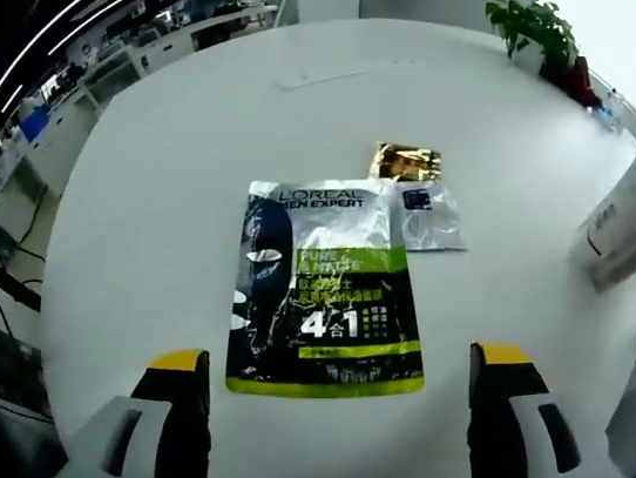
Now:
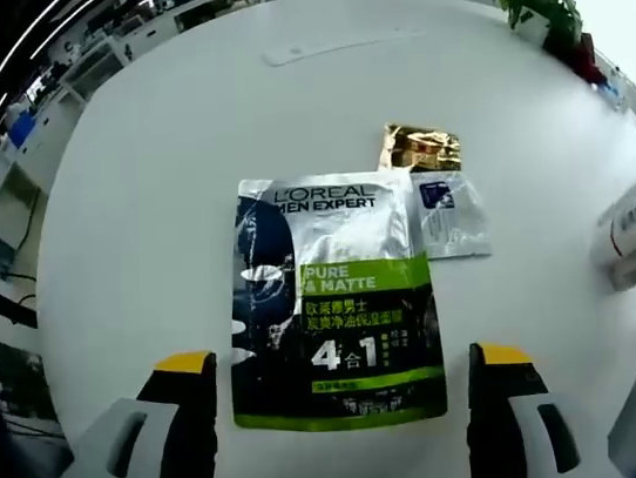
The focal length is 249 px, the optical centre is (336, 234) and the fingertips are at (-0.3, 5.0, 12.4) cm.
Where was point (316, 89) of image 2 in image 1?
[320, 112]
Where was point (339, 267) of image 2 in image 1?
[330, 252]
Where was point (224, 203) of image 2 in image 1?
[233, 201]
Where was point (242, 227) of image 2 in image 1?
[250, 219]
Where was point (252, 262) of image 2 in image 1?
[257, 246]
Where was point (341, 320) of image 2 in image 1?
[329, 295]
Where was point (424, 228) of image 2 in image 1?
[404, 225]
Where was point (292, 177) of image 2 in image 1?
[295, 182]
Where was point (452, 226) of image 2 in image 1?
[429, 224]
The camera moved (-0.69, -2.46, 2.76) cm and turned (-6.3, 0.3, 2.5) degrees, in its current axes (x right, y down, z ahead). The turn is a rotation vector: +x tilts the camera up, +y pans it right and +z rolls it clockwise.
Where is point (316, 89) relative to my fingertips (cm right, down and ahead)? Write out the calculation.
In image 1: (320, 112)
Lens distortion: too large to triangulate
Depth by eye ≈ 22.3 cm
Right of the camera ≈ -2.1 cm
Down from the camera ≈ -14.8 cm
Offset = (right, down, depth) − fingertips = (-2.1, -14.8, 22.3) − (-0.3, 5.0, 12.4) = (-1.8, -19.8, 9.9) cm
Would closing now pinch that exact spot? no
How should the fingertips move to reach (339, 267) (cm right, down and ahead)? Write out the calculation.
In image 1: (330, 252)
Lens distortion: small
Corrected for the turn = (330, 252) rotated by (6.3, -0.3, -2.5) degrees = (329, 225)
Disparity in y = 225 − 267 = -42 px
Pixels from centre = 225 − 234 = -9 px
Depth = (focal length × move down − pixels from centre × move ahead) ÷ disparity = (249 × (-2.46) − (-9) × 2.76) ÷ (-42) = (-612.54 − (-24.84)) ÷ (-42) = -587.7 ÷ (-42) = 14.0 cm
Right of the camera = (x − centre x) × depth ÷ focal length = (339 − 336) × 14.0 ÷ 249 = 0.2 cm
Down from the camera = (y − centre y) × depth ÷ focal length = (267 − 234) × 14.0 ÷ 249 = 1.9 cm
Offset = (right, down, depth) − fingertips = (0.2, 1.9, 14.0) − (-0.3, 5.0, 12.4) = (0.5, -3.1, 1.6) cm
Would closing now pinch that exact spot? no
